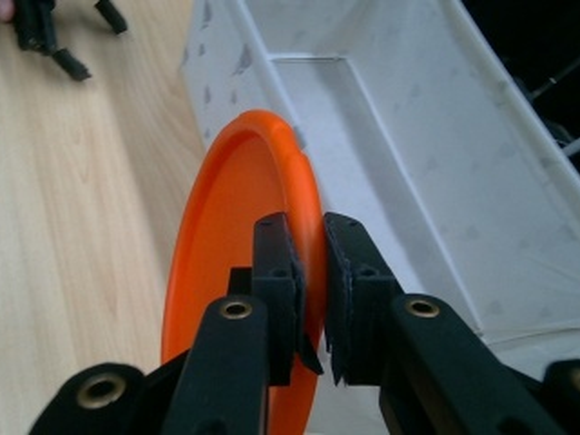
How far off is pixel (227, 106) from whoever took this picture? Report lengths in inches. 14.4
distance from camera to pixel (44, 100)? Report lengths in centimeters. 42.3
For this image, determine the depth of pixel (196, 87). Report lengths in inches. 17.6
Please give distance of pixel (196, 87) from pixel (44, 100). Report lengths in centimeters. 16.9
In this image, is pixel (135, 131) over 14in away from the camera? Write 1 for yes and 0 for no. 1
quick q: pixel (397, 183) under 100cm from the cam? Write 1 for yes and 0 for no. 1
